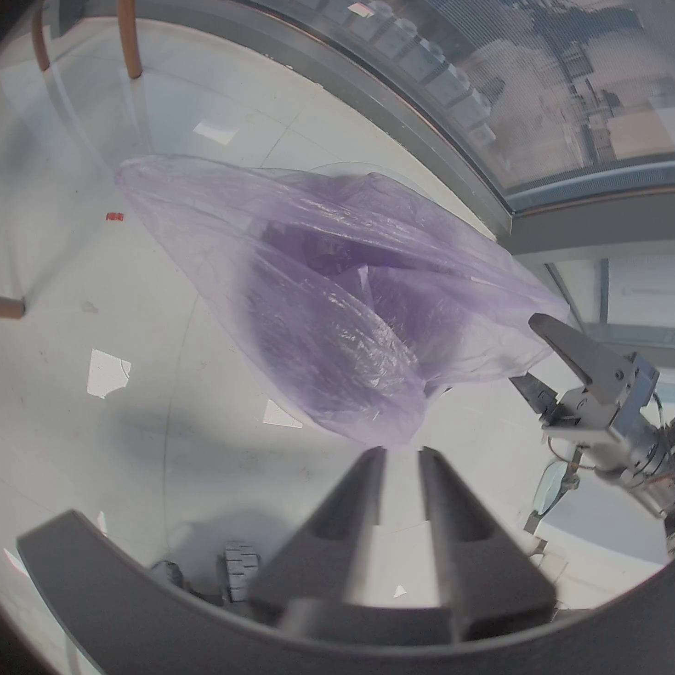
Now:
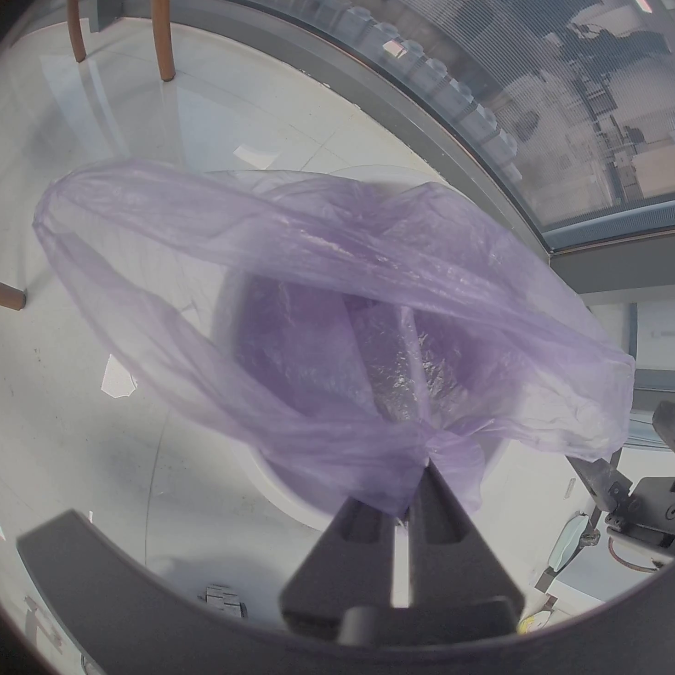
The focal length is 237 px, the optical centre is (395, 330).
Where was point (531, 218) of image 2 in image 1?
[493, 183]
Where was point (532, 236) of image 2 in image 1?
[494, 199]
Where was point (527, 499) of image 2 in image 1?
[503, 442]
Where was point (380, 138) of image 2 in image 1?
[342, 115]
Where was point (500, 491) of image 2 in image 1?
[476, 434]
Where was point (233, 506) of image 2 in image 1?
[239, 460]
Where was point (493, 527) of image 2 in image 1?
[473, 469]
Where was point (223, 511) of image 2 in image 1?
[231, 466]
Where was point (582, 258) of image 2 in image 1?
[541, 218]
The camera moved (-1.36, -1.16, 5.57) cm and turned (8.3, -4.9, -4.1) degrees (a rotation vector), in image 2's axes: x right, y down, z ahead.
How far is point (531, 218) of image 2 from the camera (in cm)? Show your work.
In image 1: (493, 183)
Lens distortion: too large to triangulate
Estimated depth ≈ 55.1 cm
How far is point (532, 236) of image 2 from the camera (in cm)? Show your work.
In image 1: (494, 199)
Lens distortion: too large to triangulate
Estimated depth ≈ 56.9 cm
